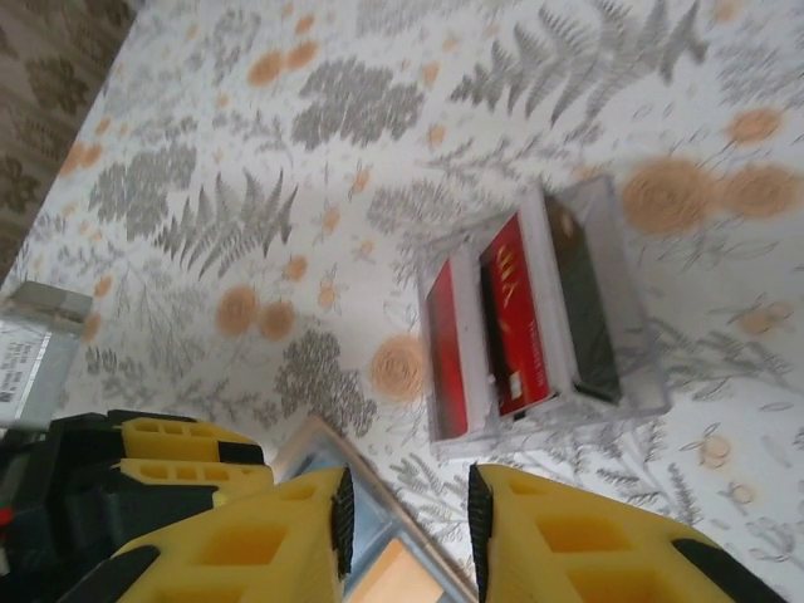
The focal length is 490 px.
sideways move needed to align with the box seen at column 554, row 371? (Unit: cm)
right: 5.2 cm
How far does the hand need to go straight ahead to be even with the box seen at column 554, row 371? (Unit: cm)
7.8 cm
